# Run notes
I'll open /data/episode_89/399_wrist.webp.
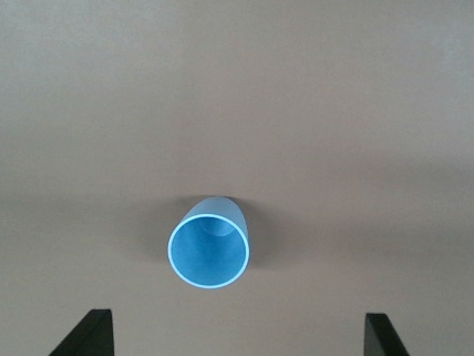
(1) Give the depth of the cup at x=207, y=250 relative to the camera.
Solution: 19.6 in
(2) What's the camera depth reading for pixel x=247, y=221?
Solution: 20.6 in
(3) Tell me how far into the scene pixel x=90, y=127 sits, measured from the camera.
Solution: 20.0 in
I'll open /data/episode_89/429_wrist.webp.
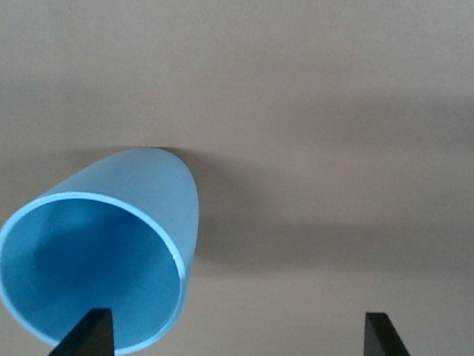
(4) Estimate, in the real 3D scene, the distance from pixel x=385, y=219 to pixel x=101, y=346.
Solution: 7.6 in
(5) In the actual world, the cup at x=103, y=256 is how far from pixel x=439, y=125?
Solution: 8.3 in
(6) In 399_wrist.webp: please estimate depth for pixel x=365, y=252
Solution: 20.6 in
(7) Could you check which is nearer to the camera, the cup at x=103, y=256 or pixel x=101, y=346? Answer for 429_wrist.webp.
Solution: pixel x=101, y=346
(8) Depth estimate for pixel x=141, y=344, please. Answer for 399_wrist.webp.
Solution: 22.5 in
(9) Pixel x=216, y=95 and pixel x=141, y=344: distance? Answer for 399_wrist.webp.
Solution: 13.2 in
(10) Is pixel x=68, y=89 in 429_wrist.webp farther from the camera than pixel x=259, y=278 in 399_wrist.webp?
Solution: nope
